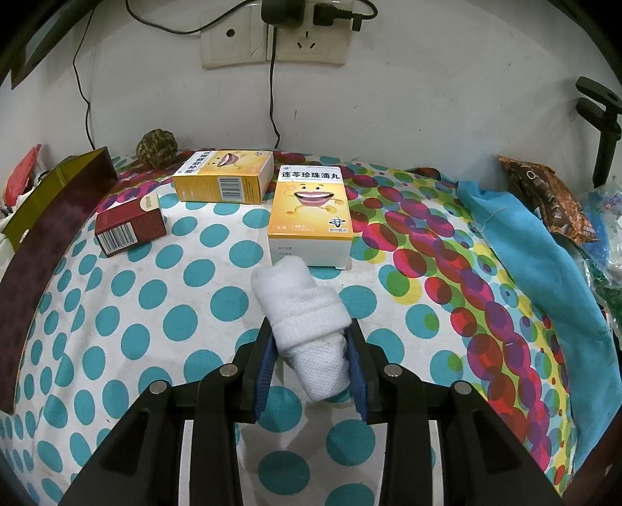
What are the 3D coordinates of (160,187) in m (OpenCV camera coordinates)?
(-0.162, -0.083, 0.212)

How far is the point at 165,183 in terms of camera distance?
0.714ft

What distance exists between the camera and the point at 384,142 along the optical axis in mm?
246

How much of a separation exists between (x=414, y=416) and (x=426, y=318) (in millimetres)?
94

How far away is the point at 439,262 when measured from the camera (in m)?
0.17

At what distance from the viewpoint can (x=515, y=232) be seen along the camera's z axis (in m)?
0.15

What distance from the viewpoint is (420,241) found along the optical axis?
18.1 cm

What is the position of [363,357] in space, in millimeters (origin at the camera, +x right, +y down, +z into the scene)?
(20, 36, 86)

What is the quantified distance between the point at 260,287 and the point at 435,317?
0.11 meters

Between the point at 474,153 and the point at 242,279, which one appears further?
the point at 474,153

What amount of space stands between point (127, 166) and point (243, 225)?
270mm

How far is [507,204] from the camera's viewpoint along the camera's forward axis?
0.553 ft

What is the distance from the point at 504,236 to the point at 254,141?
0.30 metres

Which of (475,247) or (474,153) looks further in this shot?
(474,153)

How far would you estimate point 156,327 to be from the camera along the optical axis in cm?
12.2

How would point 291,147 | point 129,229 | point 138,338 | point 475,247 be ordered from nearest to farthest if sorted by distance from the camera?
point 138,338 < point 129,229 < point 475,247 < point 291,147

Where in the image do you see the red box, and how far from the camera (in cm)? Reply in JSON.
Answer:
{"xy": [130, 225], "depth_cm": 14.5}

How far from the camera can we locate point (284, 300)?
0.10m
